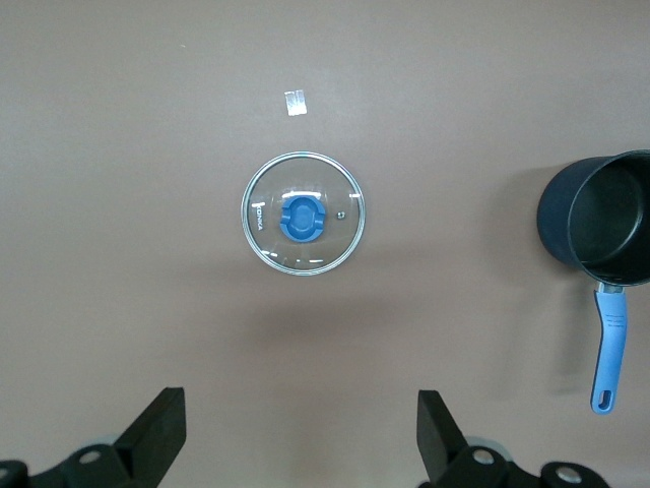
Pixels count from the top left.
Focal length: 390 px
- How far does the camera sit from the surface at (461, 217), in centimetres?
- 55.7 centimetres
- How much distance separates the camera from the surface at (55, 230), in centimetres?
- 54.3 centimetres
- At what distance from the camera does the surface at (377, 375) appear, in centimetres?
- 59.8 centimetres
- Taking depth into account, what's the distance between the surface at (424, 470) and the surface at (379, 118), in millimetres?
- 550 millimetres
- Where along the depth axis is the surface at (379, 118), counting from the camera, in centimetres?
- 52.8 centimetres
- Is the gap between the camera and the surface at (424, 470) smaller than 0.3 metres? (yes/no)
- no
